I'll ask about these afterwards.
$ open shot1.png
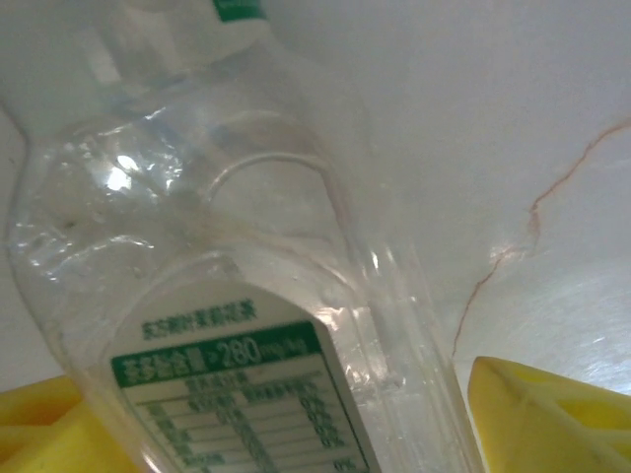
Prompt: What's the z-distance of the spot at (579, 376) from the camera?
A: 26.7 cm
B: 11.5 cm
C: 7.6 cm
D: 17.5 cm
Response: B

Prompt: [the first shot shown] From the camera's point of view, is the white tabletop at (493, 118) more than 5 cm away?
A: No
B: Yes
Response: B

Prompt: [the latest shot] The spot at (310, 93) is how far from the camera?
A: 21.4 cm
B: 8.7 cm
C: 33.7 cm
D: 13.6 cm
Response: B

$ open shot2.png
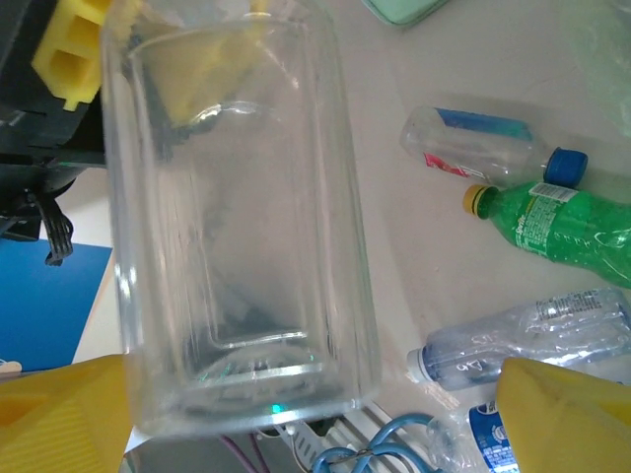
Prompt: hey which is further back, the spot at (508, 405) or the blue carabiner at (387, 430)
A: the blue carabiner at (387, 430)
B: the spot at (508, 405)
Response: A

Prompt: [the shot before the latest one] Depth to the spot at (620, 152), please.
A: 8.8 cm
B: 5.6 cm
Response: A

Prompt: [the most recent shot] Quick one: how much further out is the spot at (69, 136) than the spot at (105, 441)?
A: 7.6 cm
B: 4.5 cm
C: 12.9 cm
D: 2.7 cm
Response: B

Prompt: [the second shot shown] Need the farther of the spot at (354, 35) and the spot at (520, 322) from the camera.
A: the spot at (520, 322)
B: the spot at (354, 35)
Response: B

